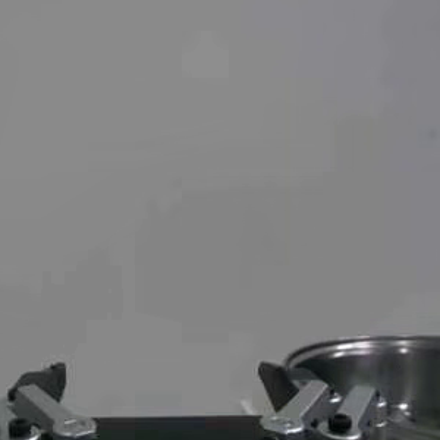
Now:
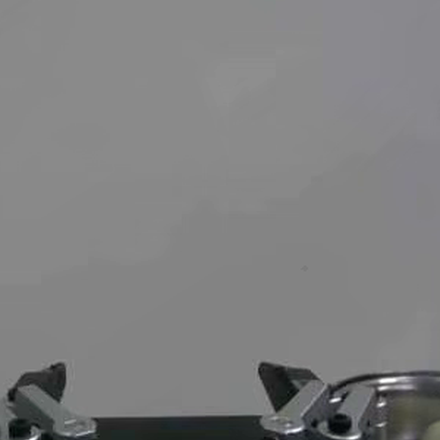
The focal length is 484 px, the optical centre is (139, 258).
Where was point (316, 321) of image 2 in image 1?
[279, 293]
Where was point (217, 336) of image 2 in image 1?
[184, 311]
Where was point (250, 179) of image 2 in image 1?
[212, 154]
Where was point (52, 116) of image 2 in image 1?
[11, 94]
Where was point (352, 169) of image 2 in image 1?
[312, 143]
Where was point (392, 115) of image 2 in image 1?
[349, 88]
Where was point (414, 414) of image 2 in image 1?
[371, 375]
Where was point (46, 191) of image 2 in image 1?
[8, 170]
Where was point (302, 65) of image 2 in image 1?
[262, 39]
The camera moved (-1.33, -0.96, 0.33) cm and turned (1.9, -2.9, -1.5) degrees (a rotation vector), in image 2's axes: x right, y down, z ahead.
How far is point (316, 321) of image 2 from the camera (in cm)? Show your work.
Match in image 1: (279, 293)
Lens distortion: small
Without the rotation = (279, 293) rotated by (-1.9, 2.9, 1.5) degrees = (305, 314)
Parallax in x = 305 - 316 = -11 px
Pixels from centre = 305 - 139 = 166 px
Depth = (focal length · move right - pixels from centre · move ahead) / parallax = (484 · (-1.33) - 166 · 0.33) / (-11) = (-643.72 - 54.78) / (-11) = -698.5 / (-11) = 63.5 cm
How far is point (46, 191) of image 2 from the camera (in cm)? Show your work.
Match in image 1: (8, 170)
Lens distortion: small
Without the rotation = (8, 170) rotated by (-1.9, 2.9, 1.5) degrees = (37, 184)
Parallax in x = 37 - 46 = -9 px, too small to triangulate
Depth ≈ 64.4 cm
